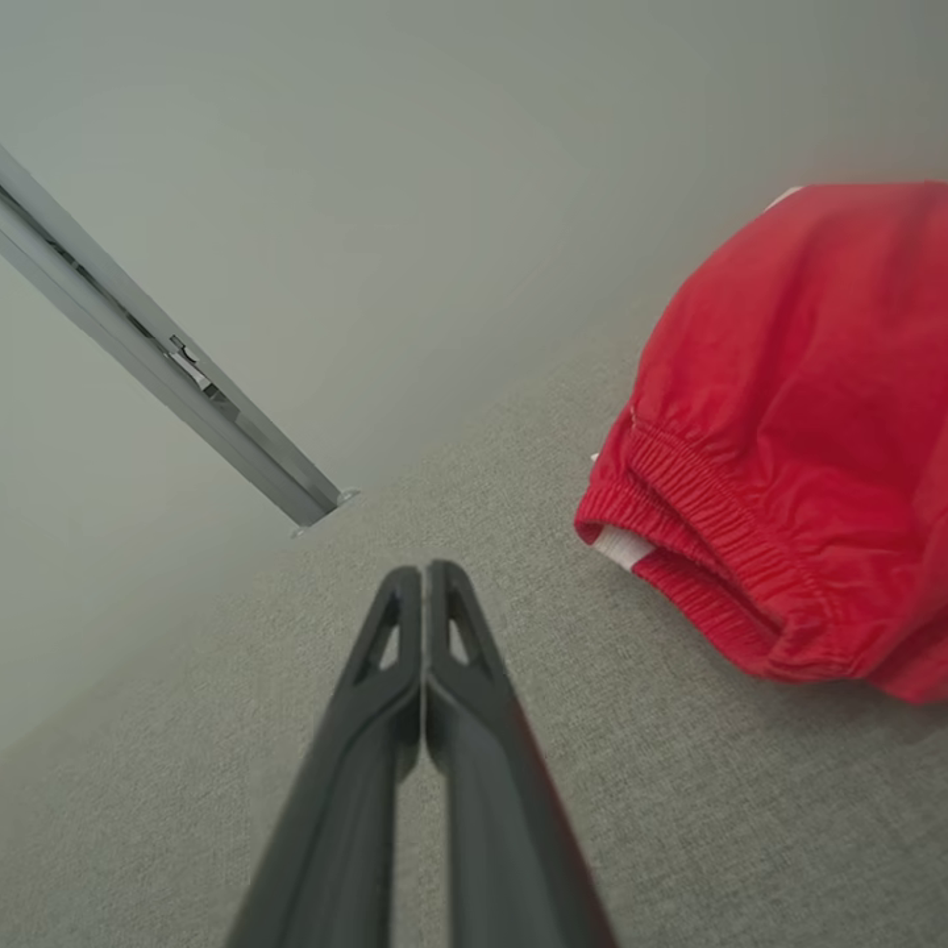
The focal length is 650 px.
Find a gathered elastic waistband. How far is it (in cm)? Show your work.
Pixel: (707, 528)
Opposite edges: (632, 481), (853, 676)
Apparent span = √((853 − 632)² + (676 − 481)²) = 295 px
True span ≈ 9.1 cm
Distance = focal length × true span / apparent span = 650 × 9.1 / 295 = 20.1 cm
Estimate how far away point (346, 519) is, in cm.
46.6
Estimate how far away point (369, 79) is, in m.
0.566
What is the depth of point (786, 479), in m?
0.197
